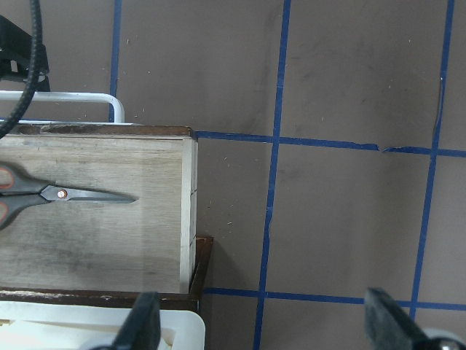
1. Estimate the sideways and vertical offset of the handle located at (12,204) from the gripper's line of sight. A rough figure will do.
left: 9 inches, up: 0 inches
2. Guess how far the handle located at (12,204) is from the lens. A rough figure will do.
13 inches
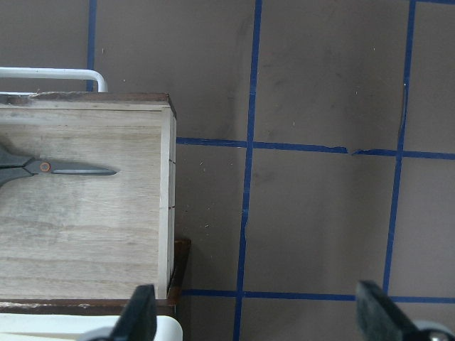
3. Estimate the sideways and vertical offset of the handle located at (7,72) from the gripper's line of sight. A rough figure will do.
left: 10 inches, up: 6 inches
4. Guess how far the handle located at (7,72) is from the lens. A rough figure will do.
14 inches
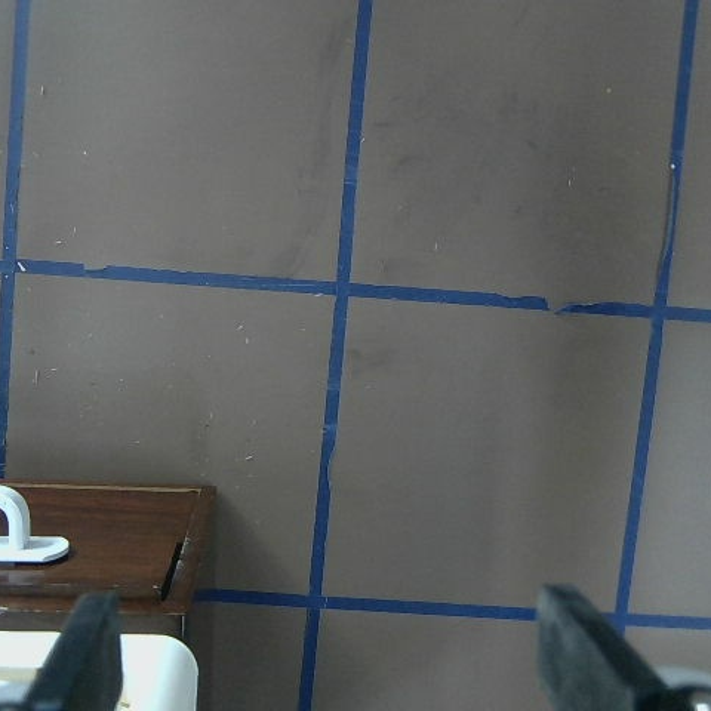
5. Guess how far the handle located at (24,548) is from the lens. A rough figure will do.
15 inches
